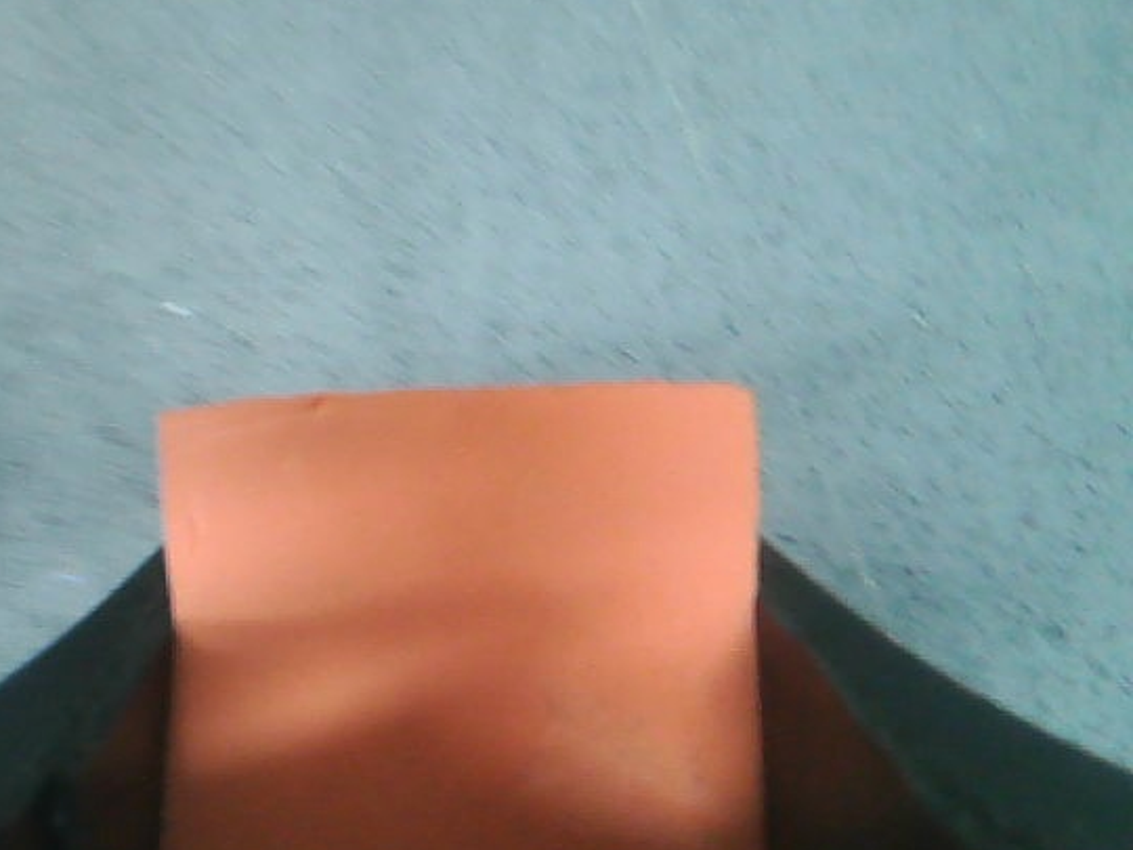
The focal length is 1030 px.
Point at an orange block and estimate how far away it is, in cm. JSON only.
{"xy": [464, 607], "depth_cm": 9.3}
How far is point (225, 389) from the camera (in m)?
0.264
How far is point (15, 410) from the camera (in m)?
0.255
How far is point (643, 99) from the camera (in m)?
0.313
